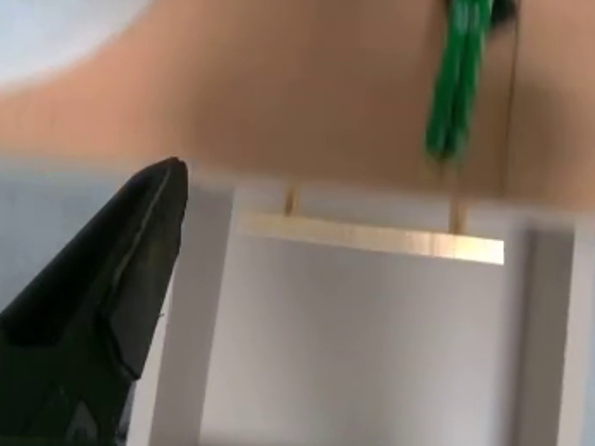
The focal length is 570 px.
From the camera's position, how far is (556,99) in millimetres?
190

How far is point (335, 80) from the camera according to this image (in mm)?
205

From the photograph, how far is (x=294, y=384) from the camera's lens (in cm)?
60.6

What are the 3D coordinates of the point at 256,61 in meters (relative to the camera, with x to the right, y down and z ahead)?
(-0.015, -0.060, 0.210)

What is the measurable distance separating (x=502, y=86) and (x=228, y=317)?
471 mm

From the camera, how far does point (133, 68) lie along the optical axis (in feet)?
0.709

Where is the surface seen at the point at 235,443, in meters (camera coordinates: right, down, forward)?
(-0.062, 0.229, 0.610)

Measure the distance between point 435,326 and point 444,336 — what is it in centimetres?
1.4

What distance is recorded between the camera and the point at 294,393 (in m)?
0.605

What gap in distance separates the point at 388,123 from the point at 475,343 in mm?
431

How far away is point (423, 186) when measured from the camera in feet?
0.644

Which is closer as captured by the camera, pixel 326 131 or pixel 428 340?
pixel 326 131

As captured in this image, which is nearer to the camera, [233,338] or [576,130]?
[576,130]

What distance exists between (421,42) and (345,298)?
1.394 ft

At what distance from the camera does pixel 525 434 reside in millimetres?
539

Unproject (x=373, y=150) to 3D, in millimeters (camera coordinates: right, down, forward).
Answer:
(27, -26, 201)

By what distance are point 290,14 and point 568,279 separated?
34.3cm

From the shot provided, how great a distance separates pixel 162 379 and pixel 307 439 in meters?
0.185

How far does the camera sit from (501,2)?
198 millimetres

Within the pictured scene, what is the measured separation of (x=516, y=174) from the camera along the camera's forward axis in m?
0.191

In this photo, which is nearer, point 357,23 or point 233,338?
point 357,23
